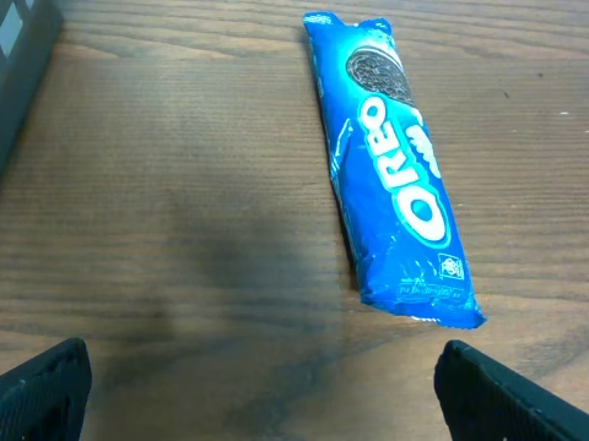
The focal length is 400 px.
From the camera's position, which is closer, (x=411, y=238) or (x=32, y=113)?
(x=411, y=238)

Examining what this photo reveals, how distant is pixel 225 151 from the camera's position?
22.3 cm

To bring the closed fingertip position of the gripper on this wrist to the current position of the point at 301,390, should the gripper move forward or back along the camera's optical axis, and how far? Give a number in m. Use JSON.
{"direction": "forward", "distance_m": 0.076}

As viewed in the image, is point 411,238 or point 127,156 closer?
point 411,238

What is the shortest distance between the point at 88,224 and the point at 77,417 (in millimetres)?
123

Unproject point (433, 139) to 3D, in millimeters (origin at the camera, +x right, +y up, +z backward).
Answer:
(84, 50, -250)

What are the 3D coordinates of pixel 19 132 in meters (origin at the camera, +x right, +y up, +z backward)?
(-0.153, 0.049, -0.208)

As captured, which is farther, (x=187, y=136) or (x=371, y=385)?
(x=187, y=136)

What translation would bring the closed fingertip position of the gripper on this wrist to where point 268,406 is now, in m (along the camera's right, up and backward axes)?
(-0.002, -0.044, -0.071)

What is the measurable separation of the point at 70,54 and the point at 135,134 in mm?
80

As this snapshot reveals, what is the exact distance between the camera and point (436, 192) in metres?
0.195

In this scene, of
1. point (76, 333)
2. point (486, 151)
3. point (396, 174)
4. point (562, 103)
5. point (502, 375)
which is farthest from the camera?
point (562, 103)

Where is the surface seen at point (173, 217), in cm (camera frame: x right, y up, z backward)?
(-6.2, 0.2, -19.9)

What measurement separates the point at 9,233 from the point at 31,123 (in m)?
0.070

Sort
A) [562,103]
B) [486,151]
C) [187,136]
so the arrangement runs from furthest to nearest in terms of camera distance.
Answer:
[562,103]
[486,151]
[187,136]

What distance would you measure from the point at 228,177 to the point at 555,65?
25.3 centimetres

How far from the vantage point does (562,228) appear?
9.10 inches

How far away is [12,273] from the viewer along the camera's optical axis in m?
0.173

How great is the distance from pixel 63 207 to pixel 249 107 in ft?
0.393

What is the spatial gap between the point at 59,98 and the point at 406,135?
0.650 feet

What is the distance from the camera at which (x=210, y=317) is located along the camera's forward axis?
17.8 centimetres

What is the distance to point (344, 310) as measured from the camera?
0.190m

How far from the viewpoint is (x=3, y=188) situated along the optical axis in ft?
0.628

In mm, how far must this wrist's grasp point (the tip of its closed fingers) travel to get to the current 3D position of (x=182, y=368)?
87

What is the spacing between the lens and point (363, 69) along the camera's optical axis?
0.746 feet

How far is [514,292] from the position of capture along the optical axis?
0.683 feet

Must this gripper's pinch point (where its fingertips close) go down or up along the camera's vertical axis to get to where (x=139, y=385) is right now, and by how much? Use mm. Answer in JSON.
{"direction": "down", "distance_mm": 35}
